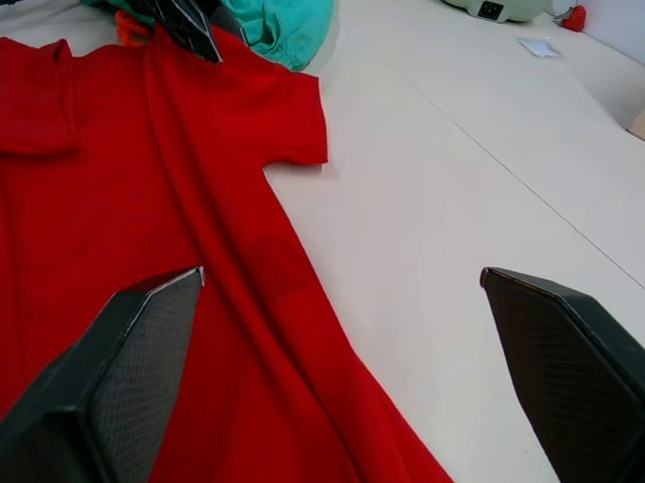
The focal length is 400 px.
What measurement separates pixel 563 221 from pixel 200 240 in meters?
0.259

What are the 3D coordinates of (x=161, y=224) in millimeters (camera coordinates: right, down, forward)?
(-90, -7, 220)

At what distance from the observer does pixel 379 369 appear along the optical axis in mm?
186

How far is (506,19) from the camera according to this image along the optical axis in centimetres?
60.8

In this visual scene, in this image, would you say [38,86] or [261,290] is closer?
[261,290]

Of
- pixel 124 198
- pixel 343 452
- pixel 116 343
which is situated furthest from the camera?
pixel 124 198

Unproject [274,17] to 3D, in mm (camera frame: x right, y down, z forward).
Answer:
(-44, -203, 360)

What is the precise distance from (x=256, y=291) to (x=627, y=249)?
268 millimetres

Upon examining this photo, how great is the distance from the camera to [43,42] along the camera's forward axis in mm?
337

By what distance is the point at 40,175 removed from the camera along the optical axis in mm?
226

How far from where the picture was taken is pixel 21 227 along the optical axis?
203mm

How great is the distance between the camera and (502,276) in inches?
3.72

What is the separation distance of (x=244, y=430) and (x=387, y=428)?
59 millimetres

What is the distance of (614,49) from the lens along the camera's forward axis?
61.2 centimetres

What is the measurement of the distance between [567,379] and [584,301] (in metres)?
0.015

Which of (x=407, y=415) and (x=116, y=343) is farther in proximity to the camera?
(x=407, y=415)

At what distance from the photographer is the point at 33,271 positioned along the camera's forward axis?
7.53 inches

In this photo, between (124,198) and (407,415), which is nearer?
(407,415)

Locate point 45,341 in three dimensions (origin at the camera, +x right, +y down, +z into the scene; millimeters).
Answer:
(-123, 46, 173)

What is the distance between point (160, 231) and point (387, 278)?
0.423 ft

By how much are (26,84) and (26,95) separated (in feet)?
0.041

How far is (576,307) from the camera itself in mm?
70

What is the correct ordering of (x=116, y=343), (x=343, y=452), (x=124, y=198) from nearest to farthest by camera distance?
(x=116, y=343)
(x=343, y=452)
(x=124, y=198)
